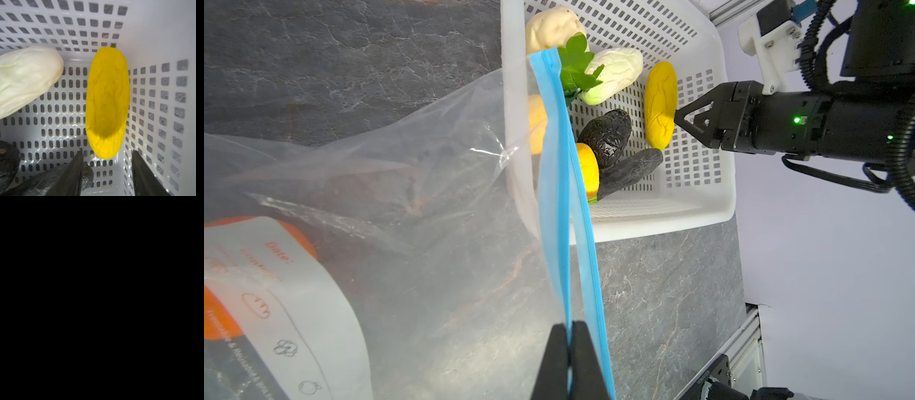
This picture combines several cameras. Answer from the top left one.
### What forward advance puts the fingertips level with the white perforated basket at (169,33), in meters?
0.021

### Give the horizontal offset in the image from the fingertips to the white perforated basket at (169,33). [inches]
1.7 right

